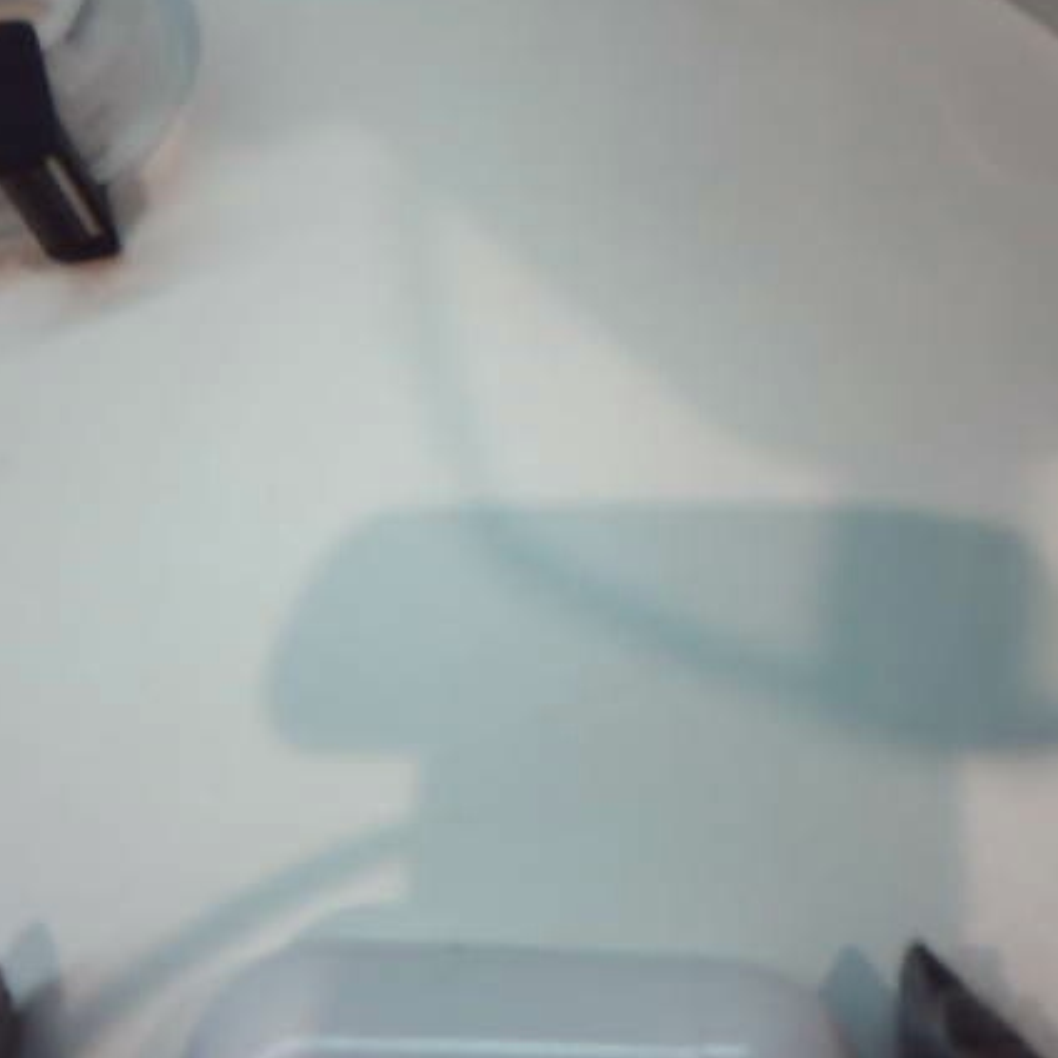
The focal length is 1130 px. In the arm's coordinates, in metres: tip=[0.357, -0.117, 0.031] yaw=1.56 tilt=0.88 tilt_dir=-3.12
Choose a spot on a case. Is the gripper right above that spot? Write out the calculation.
Case: at (517, 1044)
Spot straight below the gripper: (449, 1000)
Error right in the image ≈ 0.006 m
Error up in the image ≈ -0.003 m
Image right, in the arm's axes = (cos(yaw), sin(yaw)) = (cos(1.56), sin(1.56)) = (0.011, 1.000)
Image up, in the arm's axes = (-sin(yaw), cos(yaw)) = (-1.000, 0.011)
Move = error right × image right + error up × image up = 0.006 × (0.011, 1.000) + (-0.003) × (-1.000, 0.011) = (0.003, 0.006) m
Goal = tip + move = (0.357, -0.117) + (0.003, 0.006) = (0.360, -0.111) m
Distance to move = √(0.003² + 0.006²) = 0.007 m
Lined up (within 0.02 m)? 0.007 < 0.02, so yes
